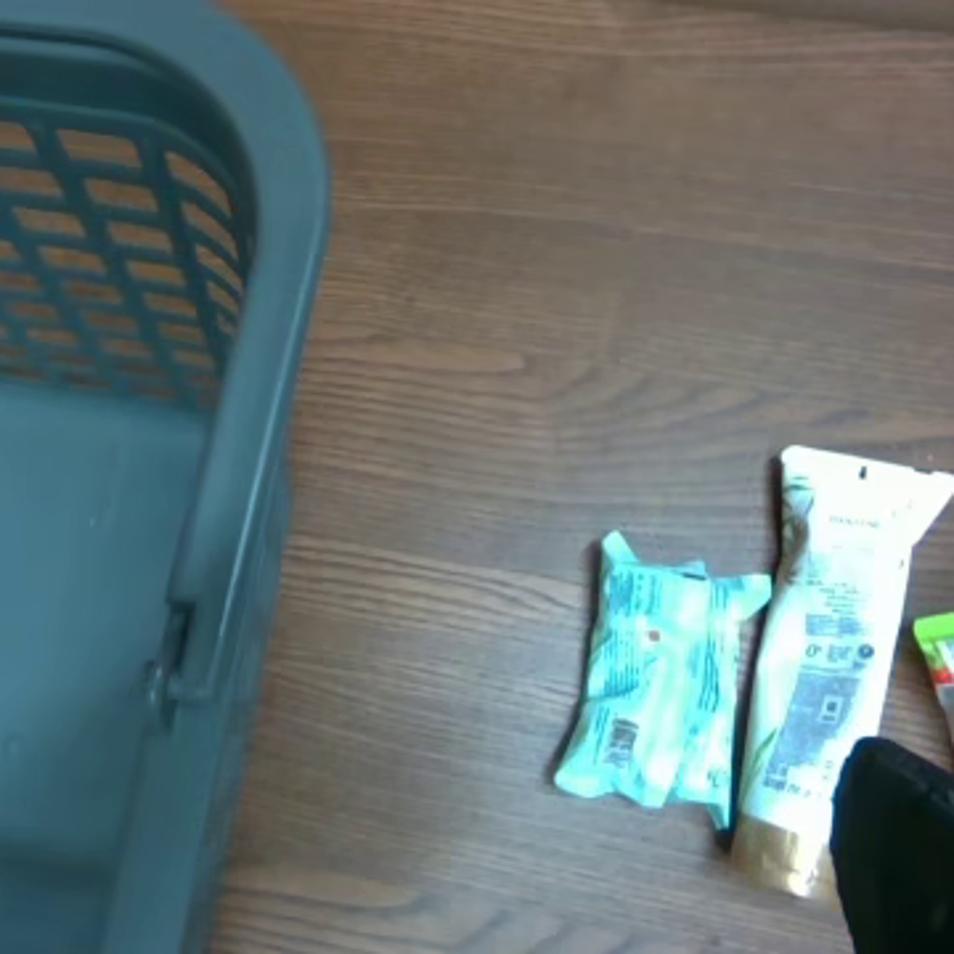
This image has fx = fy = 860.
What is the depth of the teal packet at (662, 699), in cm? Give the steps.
Real span ≈ 11.4 cm
Edge pixels: (641, 804), (689, 565)
Span in pixels = sqrt((689 - 641)^2 + (804 - 565)^2) = 244 px
Depth = focal length * real span / span in pixels = 860 * 11.4 / 244 = 40.2 cm
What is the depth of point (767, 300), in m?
0.484
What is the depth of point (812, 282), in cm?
48.6
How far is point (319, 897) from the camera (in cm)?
41.8
